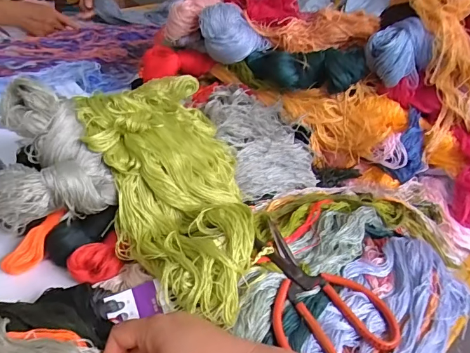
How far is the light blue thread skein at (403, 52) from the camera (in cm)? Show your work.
Edges: (397, 21), (397, 85)
Physical size ≈ 10.1 cm
Size in pixels = 85 - 21 = 64 px
Focal length ≈ 420 px
Depth = focal length · physical size / size in pixels = 420 · 10.1 / 64 = 66.3 cm
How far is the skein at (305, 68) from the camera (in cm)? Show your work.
Edges: (249, 68), (367, 66)
Physical size ≈ 19.9 cm
Size in pixels = √((367 - 249)² + (68 - 66)²) = 118 px
Depth = focal length · physical size / size in pixels = 420 · 19.9 / 118 = 70.8 cm
